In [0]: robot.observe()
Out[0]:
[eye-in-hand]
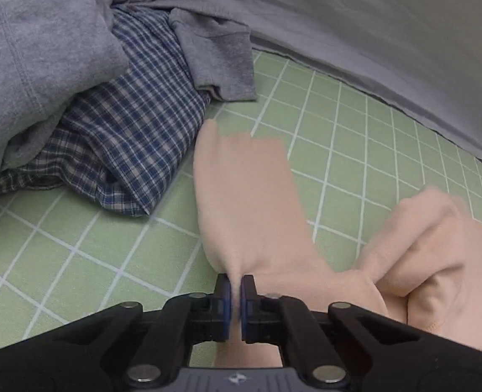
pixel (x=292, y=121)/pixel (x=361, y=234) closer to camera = pixel (x=361, y=234)
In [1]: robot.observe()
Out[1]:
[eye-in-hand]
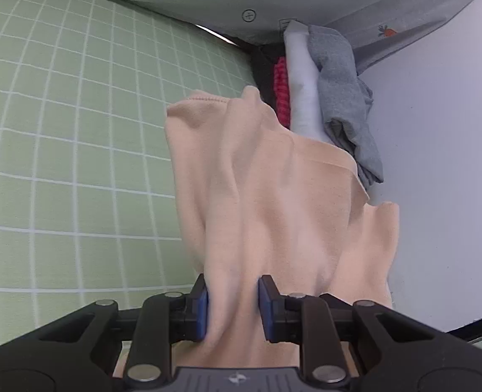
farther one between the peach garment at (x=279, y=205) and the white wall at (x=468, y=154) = white wall
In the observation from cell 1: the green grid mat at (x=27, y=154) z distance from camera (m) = 0.223
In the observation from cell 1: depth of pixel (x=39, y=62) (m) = 0.270
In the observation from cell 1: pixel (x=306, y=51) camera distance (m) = 0.526
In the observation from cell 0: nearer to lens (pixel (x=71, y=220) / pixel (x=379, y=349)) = pixel (x=379, y=349)
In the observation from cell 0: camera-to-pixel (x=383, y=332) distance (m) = 0.075
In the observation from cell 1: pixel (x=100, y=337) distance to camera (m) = 0.070
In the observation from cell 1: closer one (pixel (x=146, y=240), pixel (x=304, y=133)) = pixel (x=146, y=240)
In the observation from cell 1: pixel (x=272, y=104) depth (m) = 0.553
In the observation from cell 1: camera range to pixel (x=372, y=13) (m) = 0.534
